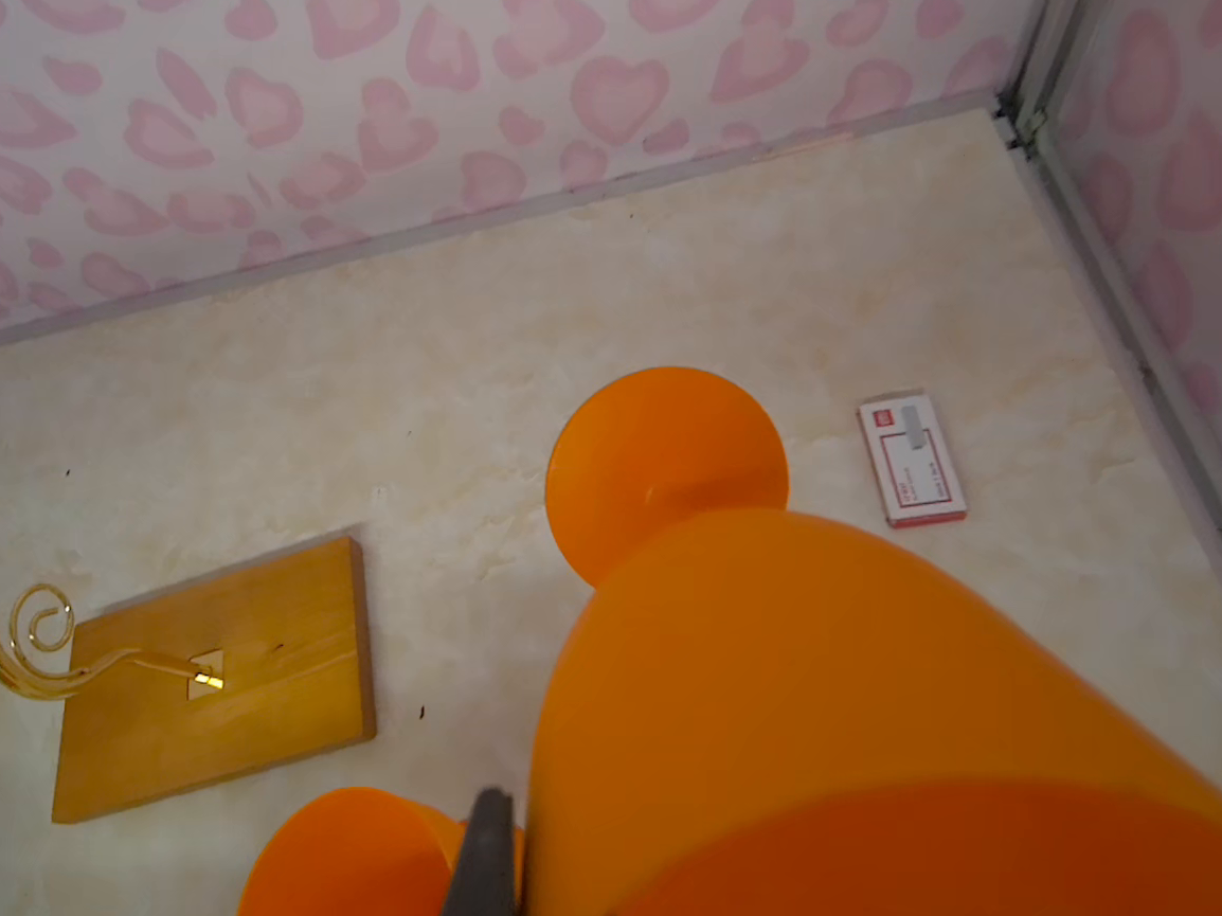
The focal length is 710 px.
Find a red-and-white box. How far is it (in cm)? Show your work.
Position in the image: (901, 429)
Opposite edges: (895, 394), (930, 523)
Span in pixels = √((930 − 895)² + (523 − 394)²) = 134 px
Actual span ≈ 7.4 cm
Distance from the camera = focal length × actual span / span in pixels = 710 × 7.4 / 134 = 39.2 cm
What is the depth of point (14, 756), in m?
0.494
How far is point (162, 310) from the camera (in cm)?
65.7
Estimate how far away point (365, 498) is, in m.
0.509
